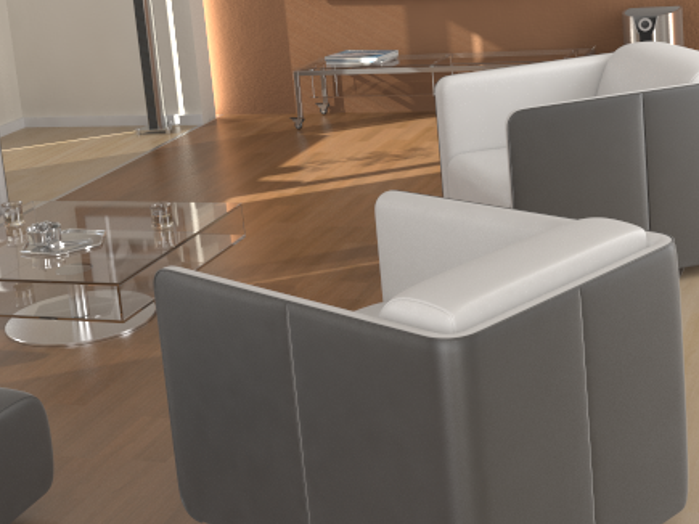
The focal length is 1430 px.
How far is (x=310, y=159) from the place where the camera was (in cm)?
702

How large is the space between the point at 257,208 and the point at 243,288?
3.23 metres

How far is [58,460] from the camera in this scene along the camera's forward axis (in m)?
3.87

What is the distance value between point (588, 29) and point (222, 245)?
3198mm

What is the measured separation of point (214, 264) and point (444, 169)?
0.96m

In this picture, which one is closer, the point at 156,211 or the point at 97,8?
the point at 156,211

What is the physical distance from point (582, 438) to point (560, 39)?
4.90 metres

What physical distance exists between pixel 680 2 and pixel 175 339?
476cm

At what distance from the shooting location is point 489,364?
8.76ft

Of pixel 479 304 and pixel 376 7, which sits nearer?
pixel 479 304

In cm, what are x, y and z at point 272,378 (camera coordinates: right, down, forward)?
(-16, 24, 300)

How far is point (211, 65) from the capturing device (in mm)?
8287

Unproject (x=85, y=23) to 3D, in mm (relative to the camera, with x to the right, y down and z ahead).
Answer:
(-1545, -1395, 8209)

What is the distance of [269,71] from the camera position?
26.8 feet

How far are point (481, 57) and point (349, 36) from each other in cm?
87

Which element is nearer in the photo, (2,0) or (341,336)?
(341,336)

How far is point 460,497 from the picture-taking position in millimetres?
2704

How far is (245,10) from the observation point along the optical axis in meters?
8.10

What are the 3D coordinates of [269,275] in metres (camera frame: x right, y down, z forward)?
(-0.30, 0.05, 5.28)

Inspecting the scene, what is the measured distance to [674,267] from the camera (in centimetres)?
306

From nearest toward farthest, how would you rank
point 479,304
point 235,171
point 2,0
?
point 479,304 → point 235,171 → point 2,0

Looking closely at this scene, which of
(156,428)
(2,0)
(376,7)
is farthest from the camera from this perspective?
(2,0)

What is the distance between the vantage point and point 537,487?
111 inches
